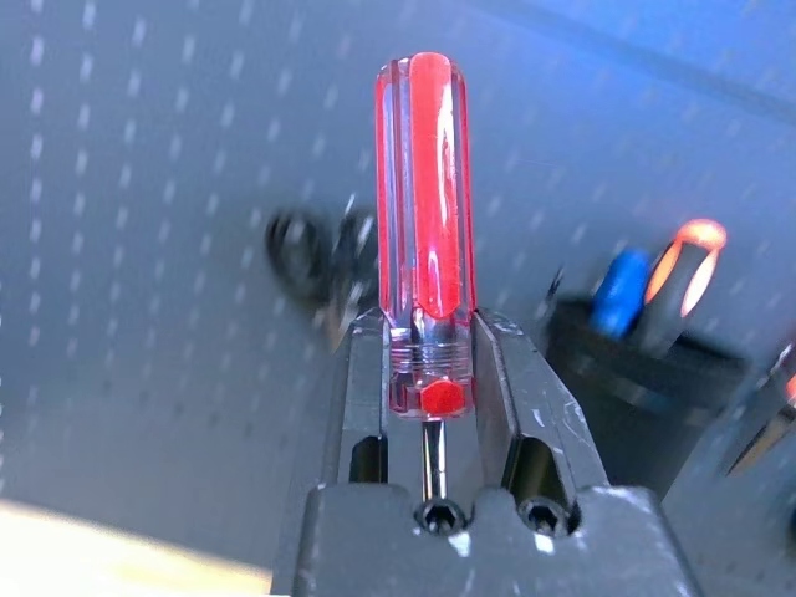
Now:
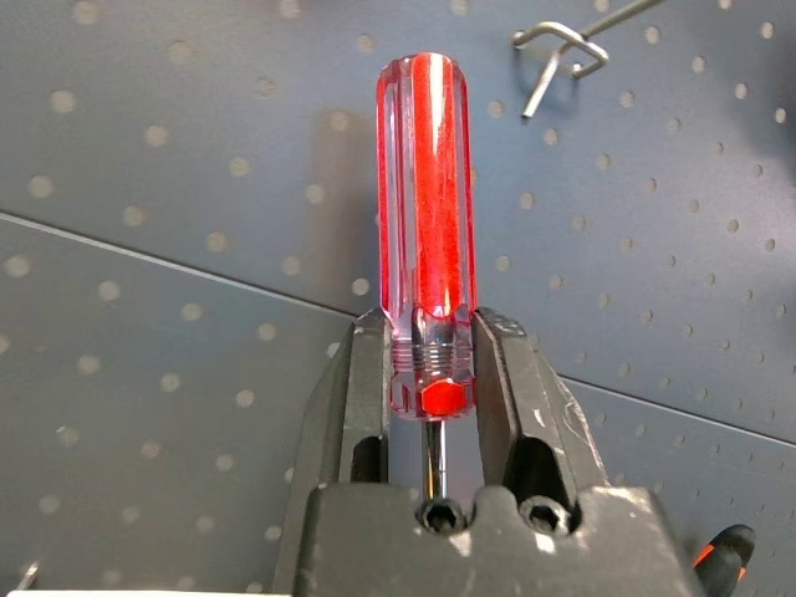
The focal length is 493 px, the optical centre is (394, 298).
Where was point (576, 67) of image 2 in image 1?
out of view
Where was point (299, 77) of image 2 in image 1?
out of view
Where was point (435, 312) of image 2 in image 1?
moved
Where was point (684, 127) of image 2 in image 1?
out of view
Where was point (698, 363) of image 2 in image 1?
out of view
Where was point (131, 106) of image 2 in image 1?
out of view
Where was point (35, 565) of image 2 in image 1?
hidden
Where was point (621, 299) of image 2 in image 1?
out of view
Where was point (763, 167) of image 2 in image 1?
out of view
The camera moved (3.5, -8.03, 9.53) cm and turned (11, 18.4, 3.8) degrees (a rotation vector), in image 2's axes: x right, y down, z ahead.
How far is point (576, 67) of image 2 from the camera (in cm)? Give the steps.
Same point in image 1: out of view, so can't triangulate
Depth by eye ≈ 17.7 cm
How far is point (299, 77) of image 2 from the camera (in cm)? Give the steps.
Same point in image 1: out of view, so can't triangulate
Depth by eye ≈ 15.2 cm
